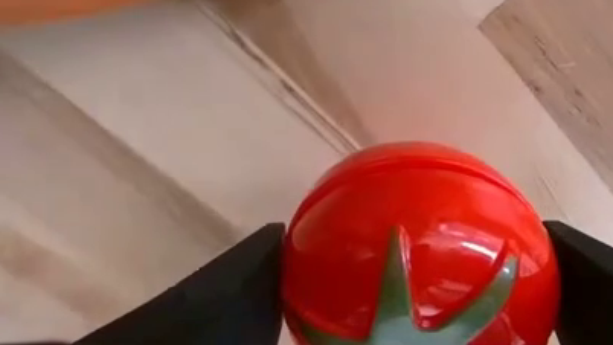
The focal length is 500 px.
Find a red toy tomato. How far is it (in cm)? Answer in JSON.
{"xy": [421, 278], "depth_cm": 8.0}
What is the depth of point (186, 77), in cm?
12.6
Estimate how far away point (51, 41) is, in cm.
12.0
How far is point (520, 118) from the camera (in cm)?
13.9
